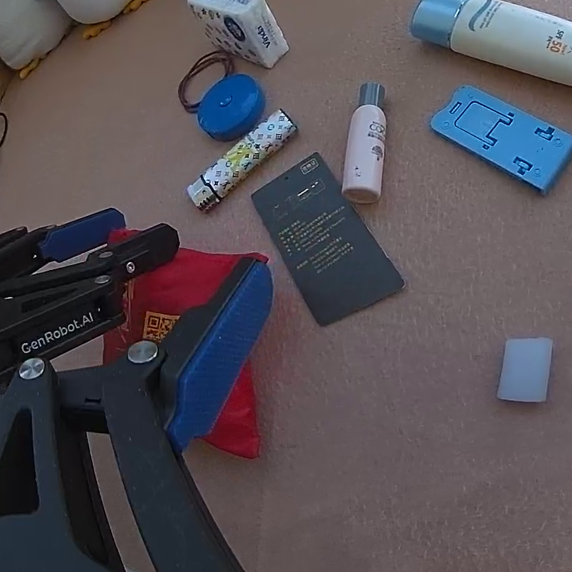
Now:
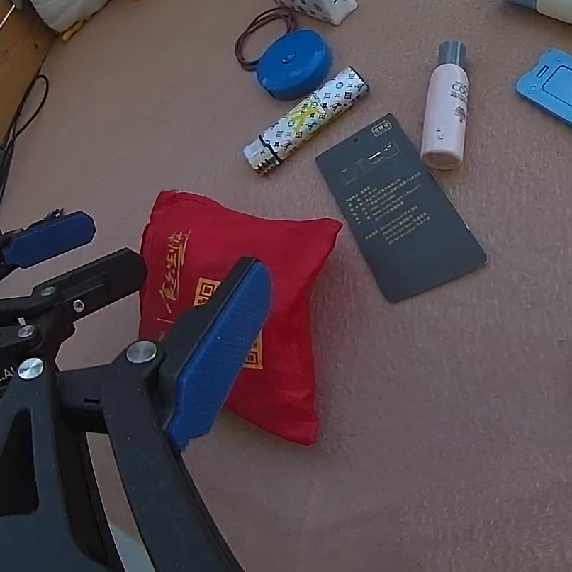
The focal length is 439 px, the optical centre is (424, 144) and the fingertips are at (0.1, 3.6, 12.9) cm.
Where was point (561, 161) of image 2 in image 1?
[473, 191]
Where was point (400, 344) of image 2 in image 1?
[331, 363]
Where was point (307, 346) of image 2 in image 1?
[249, 368]
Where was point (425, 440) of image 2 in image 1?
[359, 449]
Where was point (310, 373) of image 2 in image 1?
[251, 393]
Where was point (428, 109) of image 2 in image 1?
[348, 149]
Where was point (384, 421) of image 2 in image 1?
[321, 433]
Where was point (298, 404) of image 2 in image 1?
[239, 422]
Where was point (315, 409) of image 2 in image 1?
[257, 425]
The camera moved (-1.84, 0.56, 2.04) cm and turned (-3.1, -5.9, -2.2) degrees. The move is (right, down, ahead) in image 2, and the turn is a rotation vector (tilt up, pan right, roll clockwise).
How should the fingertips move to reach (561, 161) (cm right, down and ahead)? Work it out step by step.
Same point in image 1: (473, 191)
Lens distortion: too large to triangulate
Depth by eye ≈ 20.3 cm
Right of the camera ≈ 6.6 cm
Down from the camera ≈ 0.8 cm
Offset = (right, down, depth) − fingertips = (6.6, 0.8, 20.3) − (0.1, 3.6, 12.9) = (6.5, -2.8, 7.4) cm
If I closed now, would that point be between the fingertips? no
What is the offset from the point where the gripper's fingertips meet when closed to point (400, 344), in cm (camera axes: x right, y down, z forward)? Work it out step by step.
Same point in image 1: (331, 363)
Lens distortion: too large to triangulate
Depth by eye ≈ 17.9 cm
Right of the camera ≈ -1.1 cm
Down from the camera ≈ 8.9 cm
Offset = (right, down, depth) − fingertips = (-1.1, 8.9, 17.9) − (0.1, 3.6, 12.9) = (-1.2, 5.3, 5.0) cm
If I closed now, would that point be between the fingertips? no
